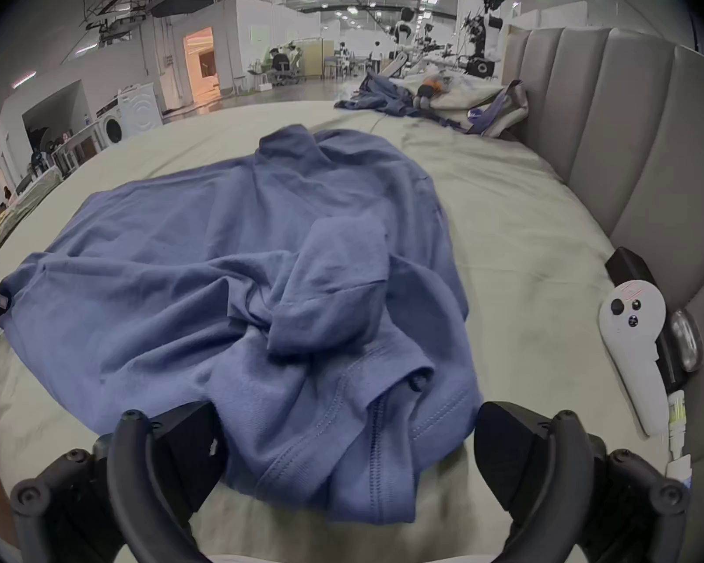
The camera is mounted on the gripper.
[INFO] depth of the surface at (x=423, y=254) (m): 0.157
[INFO] camera range to the surface at (x=534, y=292) (m): 0.161
[INFO] farther of the surface at (x=241, y=221) and the surface at (x=326, y=490): surface at (x=241, y=221)
